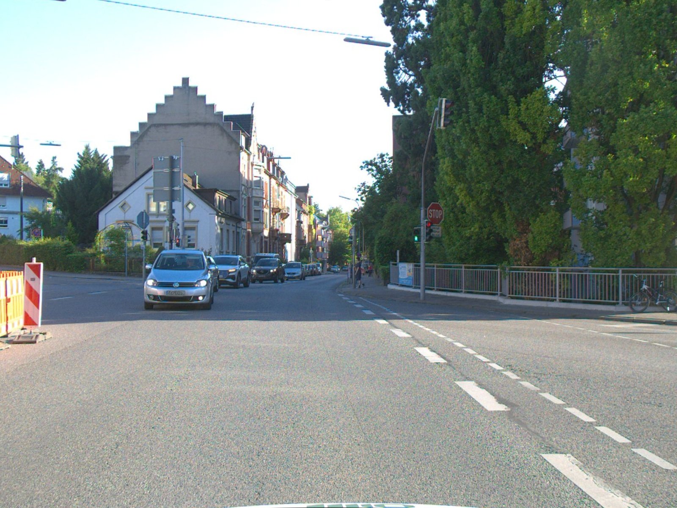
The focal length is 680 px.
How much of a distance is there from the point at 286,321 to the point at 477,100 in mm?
12123

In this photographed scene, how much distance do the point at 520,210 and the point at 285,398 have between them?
19.5m

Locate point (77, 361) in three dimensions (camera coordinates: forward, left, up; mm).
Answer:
(9411, 3621, -1417)

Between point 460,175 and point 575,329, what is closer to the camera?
point 575,329

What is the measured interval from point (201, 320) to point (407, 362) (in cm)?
678

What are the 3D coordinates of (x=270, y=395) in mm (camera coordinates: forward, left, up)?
(7270, 727, -1438)

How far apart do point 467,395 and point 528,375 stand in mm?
1587

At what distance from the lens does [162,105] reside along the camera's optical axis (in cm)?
7457

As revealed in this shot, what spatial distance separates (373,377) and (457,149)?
698 inches

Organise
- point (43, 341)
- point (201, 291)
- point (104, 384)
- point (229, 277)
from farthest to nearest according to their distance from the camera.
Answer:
point (229, 277) → point (201, 291) → point (43, 341) → point (104, 384)

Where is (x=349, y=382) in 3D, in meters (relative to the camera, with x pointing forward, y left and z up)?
(8.01, -0.13, -1.44)

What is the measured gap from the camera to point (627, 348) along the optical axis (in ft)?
37.7

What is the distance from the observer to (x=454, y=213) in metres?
29.0

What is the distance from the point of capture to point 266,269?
46.4 m

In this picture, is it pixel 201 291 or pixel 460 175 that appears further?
pixel 460 175

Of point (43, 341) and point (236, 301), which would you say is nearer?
point (43, 341)

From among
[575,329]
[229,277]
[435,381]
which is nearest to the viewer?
[435,381]

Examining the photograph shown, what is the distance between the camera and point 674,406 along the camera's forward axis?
6887 mm

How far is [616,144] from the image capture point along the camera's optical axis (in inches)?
818

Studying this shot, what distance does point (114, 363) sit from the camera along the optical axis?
929 centimetres

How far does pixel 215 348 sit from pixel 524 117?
1550cm

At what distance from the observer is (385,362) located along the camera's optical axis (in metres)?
9.54

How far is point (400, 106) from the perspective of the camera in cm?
5163
